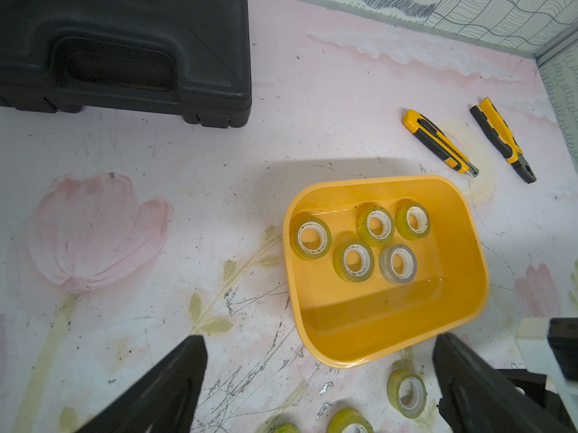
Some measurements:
To reach the yellow utility knife @ (429, 134), the hand has to go right.
Laterally, the black case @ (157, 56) lies away from the gripper tips by 158 millimeters to the left.
The up/down offset of the black case from the tool axis, in the tool frame, is 107 millimeters up.
The gripper's remaining advance to be level with the black case is 211 millimeters.
The axial distance from the jaws to the yellow utility knife @ (429, 134) is 333 millimeters.
